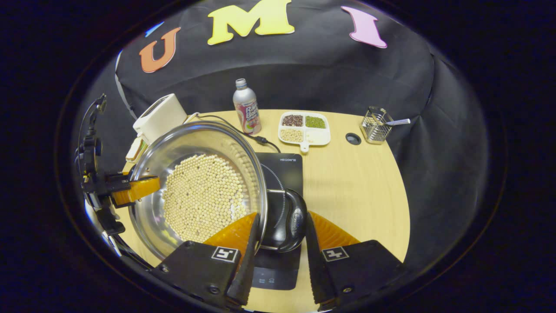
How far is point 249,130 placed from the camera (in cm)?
42.4

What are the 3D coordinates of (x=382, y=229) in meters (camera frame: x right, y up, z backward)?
(0.244, -0.189, -0.227)

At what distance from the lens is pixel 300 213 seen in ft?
0.465

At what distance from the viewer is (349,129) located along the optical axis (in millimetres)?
431

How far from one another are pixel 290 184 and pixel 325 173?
0.376 feet

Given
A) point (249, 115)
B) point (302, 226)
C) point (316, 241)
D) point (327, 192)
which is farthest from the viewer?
point (249, 115)

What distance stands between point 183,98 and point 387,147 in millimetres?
946

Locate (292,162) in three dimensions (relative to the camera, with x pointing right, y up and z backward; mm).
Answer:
(27, -7, -304)

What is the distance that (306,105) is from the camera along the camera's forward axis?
591mm

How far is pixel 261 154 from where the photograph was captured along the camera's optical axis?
324 mm

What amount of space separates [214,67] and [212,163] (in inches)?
19.78

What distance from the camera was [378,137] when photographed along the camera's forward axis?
1.168ft

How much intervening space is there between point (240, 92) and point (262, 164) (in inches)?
8.57

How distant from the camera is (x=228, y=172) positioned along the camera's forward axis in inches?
8.81

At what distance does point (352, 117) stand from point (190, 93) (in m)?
0.753

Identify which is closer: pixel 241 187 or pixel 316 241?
pixel 316 241

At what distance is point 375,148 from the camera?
0.374 metres

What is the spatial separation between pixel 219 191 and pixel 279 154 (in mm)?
165

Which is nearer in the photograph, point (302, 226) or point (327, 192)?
point (302, 226)

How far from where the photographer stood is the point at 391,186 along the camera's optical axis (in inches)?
11.55

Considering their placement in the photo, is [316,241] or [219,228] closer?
[316,241]

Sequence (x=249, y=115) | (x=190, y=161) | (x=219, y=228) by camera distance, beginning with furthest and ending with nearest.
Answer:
1. (x=249, y=115)
2. (x=190, y=161)
3. (x=219, y=228)

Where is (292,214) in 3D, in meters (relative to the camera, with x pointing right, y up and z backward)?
(0.014, -0.069, -0.144)
